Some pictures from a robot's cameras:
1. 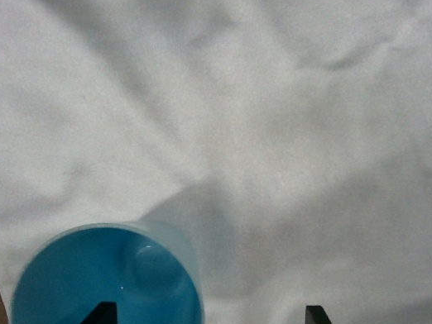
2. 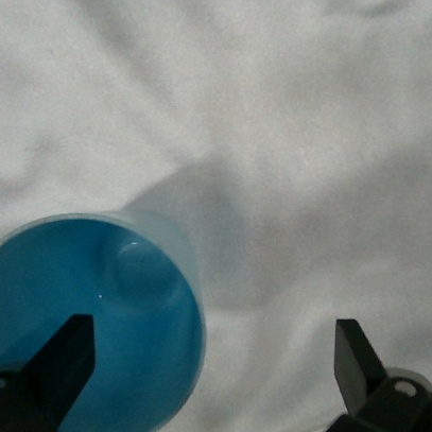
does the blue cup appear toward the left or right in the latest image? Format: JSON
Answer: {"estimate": "left"}
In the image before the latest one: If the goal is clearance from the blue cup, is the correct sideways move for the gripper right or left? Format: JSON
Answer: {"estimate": "right"}
